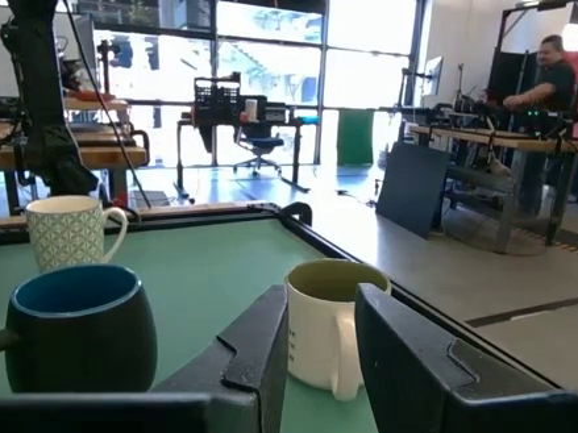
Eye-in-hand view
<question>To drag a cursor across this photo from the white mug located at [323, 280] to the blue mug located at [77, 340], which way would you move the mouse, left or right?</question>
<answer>left</answer>
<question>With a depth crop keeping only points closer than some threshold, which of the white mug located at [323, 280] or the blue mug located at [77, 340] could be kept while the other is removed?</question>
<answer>the blue mug</answer>
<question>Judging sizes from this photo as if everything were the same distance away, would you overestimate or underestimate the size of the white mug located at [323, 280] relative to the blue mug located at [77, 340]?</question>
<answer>underestimate</answer>
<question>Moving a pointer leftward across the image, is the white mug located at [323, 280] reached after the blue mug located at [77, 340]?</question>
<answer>no</answer>
